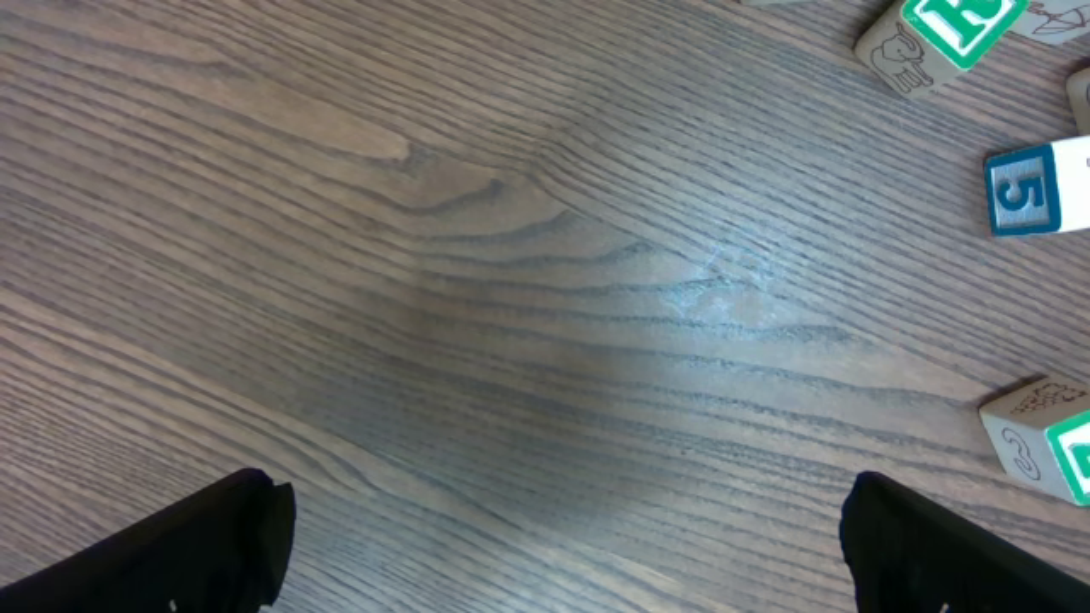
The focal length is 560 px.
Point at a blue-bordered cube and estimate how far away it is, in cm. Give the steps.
Location: (1039, 177)
Edges: (1036, 146), (1044, 233)
Size in the image = √((1044 − 1036)² + (233 − 146)²) = 87 px
Actual size ≈ 2.9 cm
Depth = focal length × actual size / size in the image = 560 × 2.9 / 87 = 18.7 cm
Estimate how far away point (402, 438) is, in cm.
22.5
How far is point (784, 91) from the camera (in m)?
0.211
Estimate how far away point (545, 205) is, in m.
0.218
